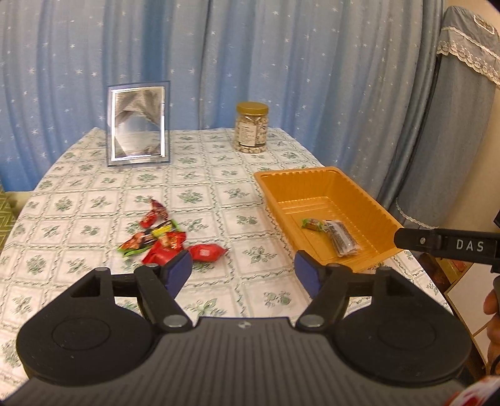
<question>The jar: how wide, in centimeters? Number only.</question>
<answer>9.4</answer>
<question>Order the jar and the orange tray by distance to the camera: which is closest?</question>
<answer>orange tray</answer>
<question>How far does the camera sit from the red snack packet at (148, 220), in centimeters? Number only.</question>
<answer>39.1</answer>
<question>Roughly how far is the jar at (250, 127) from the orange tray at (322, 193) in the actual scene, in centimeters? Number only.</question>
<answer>27.6</answer>
